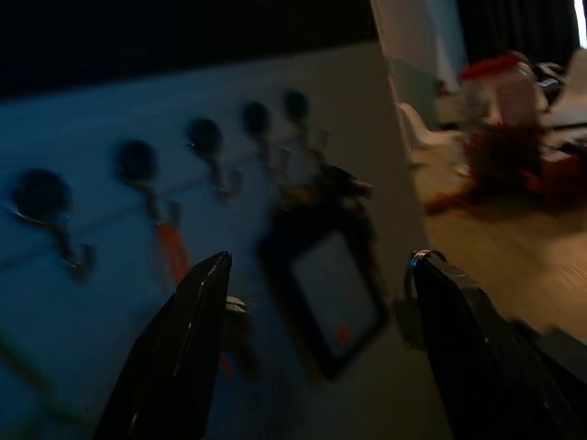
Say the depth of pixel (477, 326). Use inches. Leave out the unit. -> 2.9
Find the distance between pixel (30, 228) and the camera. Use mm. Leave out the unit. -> 126
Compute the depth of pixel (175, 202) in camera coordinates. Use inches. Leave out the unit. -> 6.7
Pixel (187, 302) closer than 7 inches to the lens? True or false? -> True
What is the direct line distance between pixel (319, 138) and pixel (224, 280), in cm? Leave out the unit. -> 16.7
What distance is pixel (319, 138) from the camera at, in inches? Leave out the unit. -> 9.8
